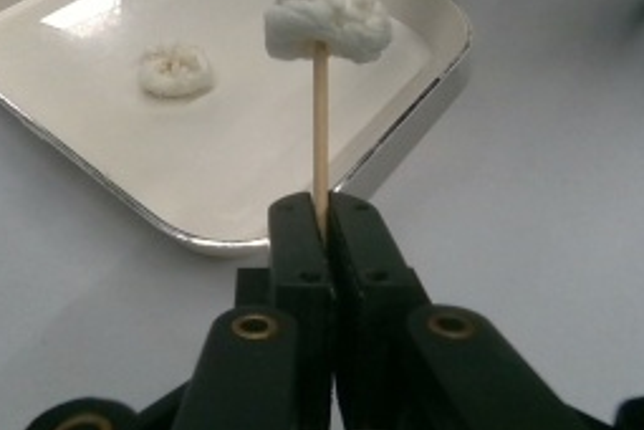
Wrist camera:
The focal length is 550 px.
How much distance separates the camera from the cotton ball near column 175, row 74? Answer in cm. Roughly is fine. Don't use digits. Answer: Eighteen centimetres.
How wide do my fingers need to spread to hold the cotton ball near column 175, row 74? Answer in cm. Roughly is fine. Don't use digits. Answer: Two centimetres.
